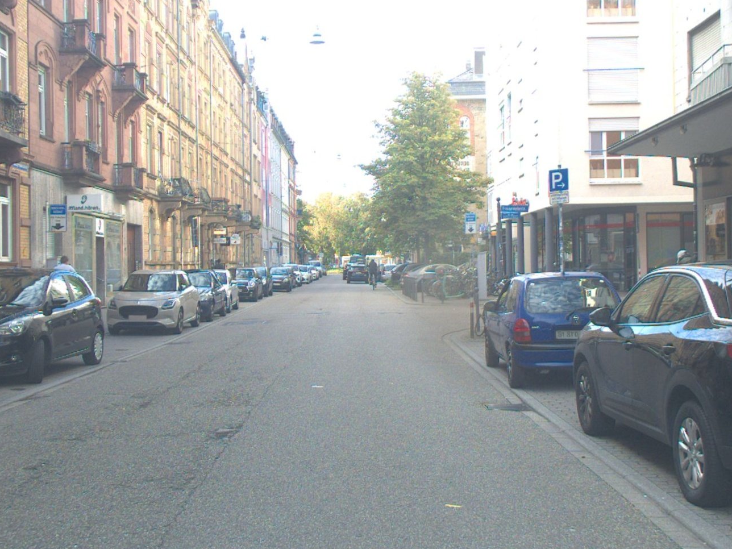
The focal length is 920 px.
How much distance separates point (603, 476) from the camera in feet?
22.3

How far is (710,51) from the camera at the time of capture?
60.0 ft

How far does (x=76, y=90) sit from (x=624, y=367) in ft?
83.6

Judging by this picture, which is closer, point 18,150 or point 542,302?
point 542,302

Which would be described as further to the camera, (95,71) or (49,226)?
(95,71)

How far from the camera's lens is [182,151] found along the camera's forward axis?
48.4 metres

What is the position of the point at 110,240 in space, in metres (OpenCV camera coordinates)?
(-9.71, -1.24, 34.60)

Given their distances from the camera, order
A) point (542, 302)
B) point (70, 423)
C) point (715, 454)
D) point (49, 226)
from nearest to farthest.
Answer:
1. point (715, 454)
2. point (70, 423)
3. point (542, 302)
4. point (49, 226)

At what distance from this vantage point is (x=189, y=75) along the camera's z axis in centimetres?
4981

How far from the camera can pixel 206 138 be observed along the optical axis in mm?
55110

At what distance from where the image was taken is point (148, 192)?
3879cm

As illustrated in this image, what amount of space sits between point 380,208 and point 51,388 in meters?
42.4

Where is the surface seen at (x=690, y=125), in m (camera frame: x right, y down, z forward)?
(5.39, -2.35, 15.33)

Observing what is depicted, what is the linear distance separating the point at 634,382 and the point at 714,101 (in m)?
7.90

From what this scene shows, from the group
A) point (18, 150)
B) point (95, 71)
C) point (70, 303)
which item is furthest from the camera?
point (95, 71)

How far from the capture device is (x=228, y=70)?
65370 mm

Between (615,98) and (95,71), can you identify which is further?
(615,98)

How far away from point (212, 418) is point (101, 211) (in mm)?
20355

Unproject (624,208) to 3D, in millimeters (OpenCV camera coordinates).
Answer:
(9975, -2429, 35630)

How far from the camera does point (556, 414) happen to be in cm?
969

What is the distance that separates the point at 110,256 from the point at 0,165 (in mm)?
12871

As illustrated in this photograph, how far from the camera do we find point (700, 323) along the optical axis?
19.8 feet

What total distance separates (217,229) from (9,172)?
110ft
